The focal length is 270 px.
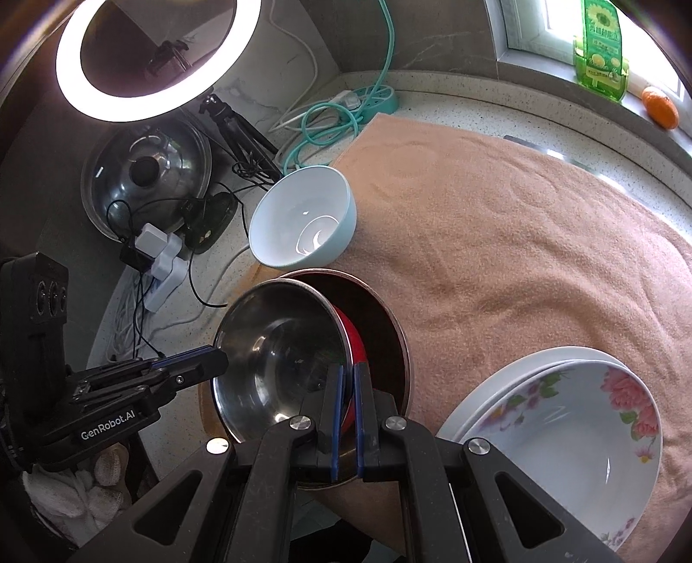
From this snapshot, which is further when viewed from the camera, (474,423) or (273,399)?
(273,399)

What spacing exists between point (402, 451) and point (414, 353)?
13.9cm

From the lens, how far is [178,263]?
41.6 cm

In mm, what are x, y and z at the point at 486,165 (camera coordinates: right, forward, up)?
(153, 238, 150)

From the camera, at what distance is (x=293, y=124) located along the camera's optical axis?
0.364 metres

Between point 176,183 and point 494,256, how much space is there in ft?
1.907

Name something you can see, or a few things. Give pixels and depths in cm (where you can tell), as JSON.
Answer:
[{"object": "larger dark steel-rimmed bowl", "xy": [389, 329], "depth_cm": 14.7}, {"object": "floral bowl", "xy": [562, 438]}, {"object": "red bowl", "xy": [355, 342], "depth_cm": 13.6}, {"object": "ring light", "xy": [156, 56]}, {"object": "pot lid", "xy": [143, 173], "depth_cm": 35.6}]

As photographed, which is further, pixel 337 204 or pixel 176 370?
pixel 337 204

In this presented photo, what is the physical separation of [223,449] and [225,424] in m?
0.111

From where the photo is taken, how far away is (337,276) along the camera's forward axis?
0.548 feet

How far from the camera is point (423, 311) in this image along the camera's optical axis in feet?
0.696

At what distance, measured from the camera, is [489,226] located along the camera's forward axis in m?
0.211

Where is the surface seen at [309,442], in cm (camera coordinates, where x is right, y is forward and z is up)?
(-1.2, 7.5, -4.4)

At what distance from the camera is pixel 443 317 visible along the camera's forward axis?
203 millimetres

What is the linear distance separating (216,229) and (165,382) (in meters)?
0.371

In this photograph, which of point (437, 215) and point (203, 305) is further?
point (203, 305)

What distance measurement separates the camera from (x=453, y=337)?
0.195 m

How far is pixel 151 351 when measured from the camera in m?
0.394
